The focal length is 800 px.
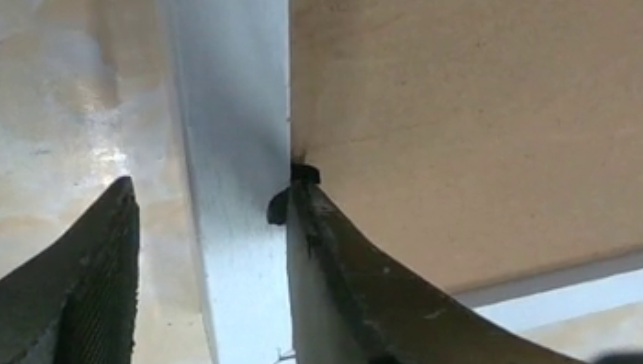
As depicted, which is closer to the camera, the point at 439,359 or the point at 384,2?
the point at 439,359

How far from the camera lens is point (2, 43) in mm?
130

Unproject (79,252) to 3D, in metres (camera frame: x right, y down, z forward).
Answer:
(-0.032, 0.009, 0.103)

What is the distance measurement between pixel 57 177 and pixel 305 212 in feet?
0.194

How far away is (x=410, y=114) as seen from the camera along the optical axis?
160mm

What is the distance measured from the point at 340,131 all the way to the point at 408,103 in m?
0.014

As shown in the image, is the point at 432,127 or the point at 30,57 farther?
the point at 432,127

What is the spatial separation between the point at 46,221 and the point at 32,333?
0.096 m

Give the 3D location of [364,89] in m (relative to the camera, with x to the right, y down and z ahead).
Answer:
(0.008, -0.018, 0.152)

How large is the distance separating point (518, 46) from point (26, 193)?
0.102 meters

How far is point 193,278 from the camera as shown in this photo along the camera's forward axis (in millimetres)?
200

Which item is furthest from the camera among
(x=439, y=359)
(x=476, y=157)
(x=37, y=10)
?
(x=476, y=157)

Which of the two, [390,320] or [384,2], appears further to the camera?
[384,2]

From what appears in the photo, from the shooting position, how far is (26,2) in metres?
0.125

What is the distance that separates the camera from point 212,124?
0.445ft

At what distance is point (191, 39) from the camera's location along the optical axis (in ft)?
0.402

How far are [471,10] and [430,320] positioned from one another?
74mm

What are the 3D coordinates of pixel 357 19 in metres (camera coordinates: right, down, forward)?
(0.006, -0.028, 0.138)

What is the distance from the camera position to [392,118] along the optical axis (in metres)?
0.159

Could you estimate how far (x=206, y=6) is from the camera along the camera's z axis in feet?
0.392

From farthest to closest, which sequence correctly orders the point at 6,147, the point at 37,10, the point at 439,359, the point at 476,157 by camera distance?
1. the point at 476,157
2. the point at 6,147
3. the point at 37,10
4. the point at 439,359

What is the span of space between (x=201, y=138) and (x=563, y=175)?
89mm

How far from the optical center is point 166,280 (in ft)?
0.644
